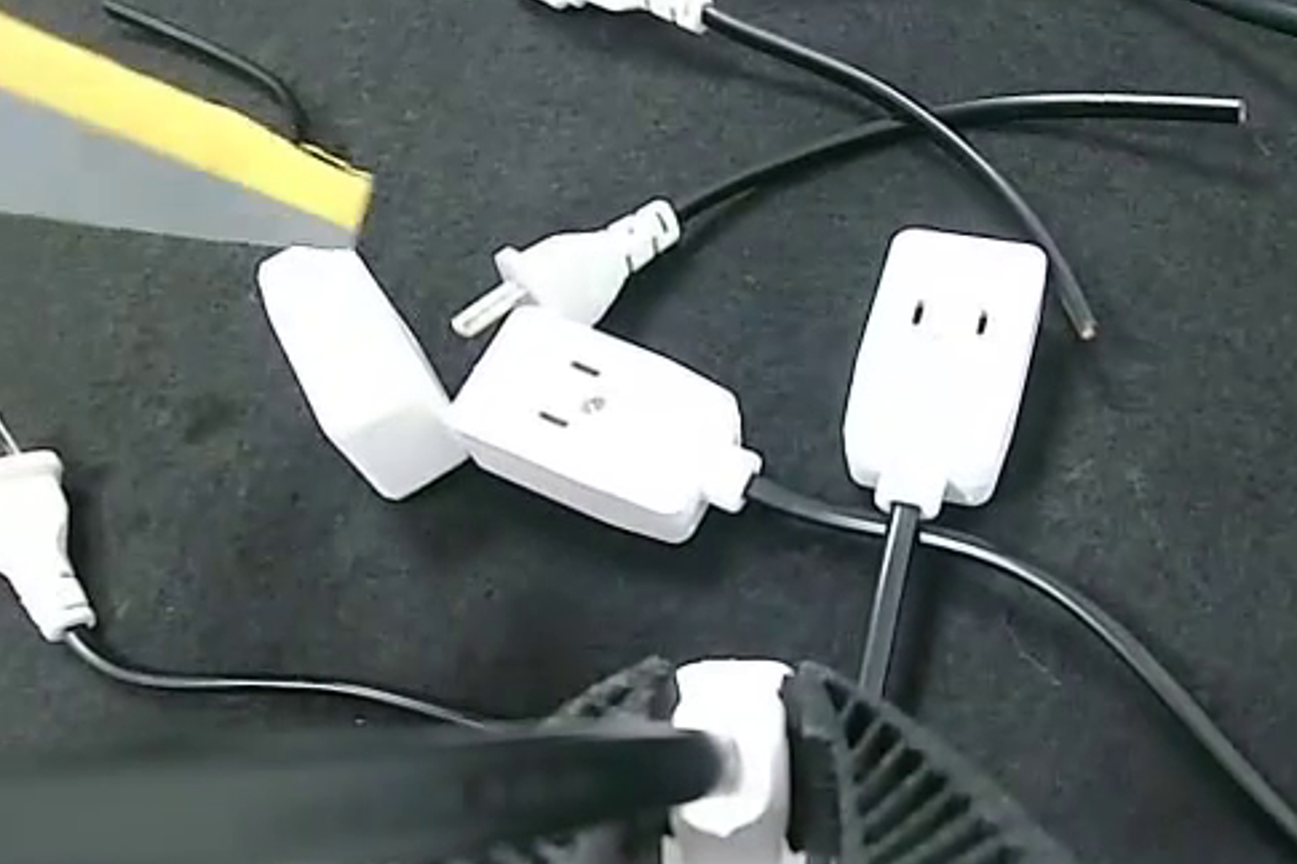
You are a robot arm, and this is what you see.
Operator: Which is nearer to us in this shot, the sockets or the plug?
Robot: The plug
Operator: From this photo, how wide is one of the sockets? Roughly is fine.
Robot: 3cm
